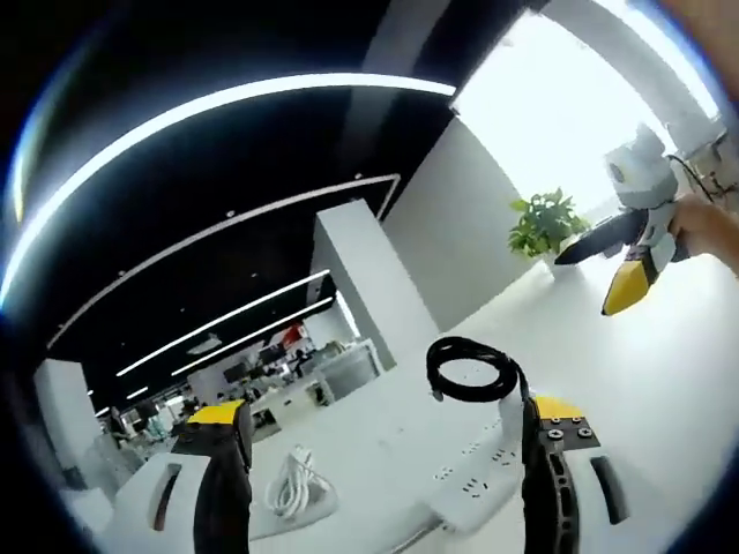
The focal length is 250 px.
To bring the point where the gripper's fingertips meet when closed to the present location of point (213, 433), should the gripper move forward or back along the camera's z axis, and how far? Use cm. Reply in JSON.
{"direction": "back", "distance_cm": 5.8}

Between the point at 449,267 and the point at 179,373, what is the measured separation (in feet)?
19.465

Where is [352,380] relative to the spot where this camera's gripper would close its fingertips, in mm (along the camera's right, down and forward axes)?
(-191, 564, 1482)

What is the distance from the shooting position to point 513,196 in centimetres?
207.8

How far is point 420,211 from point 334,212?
121.7cm

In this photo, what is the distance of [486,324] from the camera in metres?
0.876

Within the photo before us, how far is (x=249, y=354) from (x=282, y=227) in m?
3.180

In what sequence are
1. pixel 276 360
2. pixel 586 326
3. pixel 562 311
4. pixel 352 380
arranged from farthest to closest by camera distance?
1. pixel 276 360
2. pixel 352 380
3. pixel 562 311
4. pixel 586 326

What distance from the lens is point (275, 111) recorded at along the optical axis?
1512mm

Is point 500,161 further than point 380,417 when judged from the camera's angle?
Yes

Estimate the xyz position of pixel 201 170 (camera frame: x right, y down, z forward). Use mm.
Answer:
(-1671, -1129, 1611)

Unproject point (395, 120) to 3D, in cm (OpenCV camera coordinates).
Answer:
(15.9, -185.1, 218.2)

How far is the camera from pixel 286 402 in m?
1.974

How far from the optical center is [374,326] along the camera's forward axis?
3.125 meters

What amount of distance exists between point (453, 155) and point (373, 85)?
1318 millimetres

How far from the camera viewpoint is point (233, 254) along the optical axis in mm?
3060

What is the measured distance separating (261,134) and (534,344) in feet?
7.864

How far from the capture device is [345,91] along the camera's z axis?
5.290 feet

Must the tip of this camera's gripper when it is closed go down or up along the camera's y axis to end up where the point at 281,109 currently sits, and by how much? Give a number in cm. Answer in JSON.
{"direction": "up", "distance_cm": 159.7}

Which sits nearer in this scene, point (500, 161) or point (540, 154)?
point (540, 154)

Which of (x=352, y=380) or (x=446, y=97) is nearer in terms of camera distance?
(x=352, y=380)

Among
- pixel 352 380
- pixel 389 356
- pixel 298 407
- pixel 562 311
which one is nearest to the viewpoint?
pixel 562 311

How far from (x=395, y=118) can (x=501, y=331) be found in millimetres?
2478

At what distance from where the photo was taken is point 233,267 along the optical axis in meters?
3.294

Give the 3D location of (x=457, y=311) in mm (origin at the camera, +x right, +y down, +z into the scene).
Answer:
(1121, 288, 3436)

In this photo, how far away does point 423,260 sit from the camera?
3632 millimetres

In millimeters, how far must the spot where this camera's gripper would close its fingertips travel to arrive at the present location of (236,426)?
75
